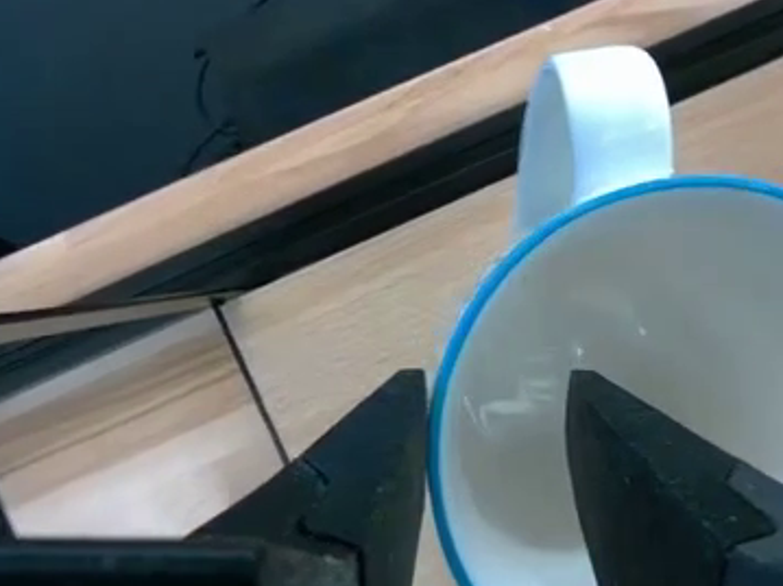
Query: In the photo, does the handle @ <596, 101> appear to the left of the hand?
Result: No
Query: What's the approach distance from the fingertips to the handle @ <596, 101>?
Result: 28 mm forward.
